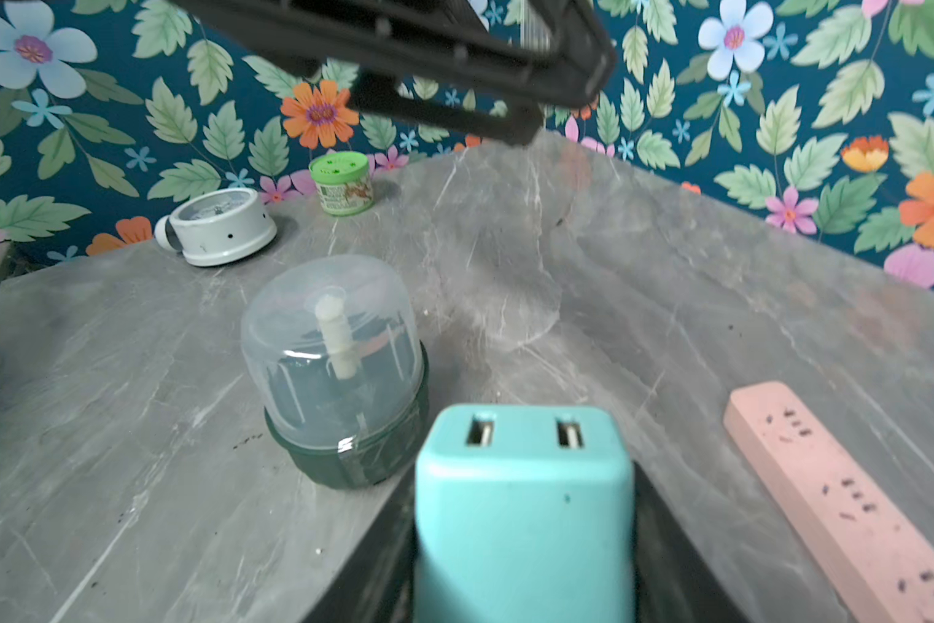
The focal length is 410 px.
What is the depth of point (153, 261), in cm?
43.4
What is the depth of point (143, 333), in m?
0.351
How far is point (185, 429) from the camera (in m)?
0.280
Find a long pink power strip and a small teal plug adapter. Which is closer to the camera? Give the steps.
Long pink power strip: pixel (899, 586), depth ≈ 19.3 cm
Small teal plug adapter: pixel (522, 473), depth ≈ 7.0 cm
Depths: 7.0 < 19.3
Closer to the camera: small teal plug adapter
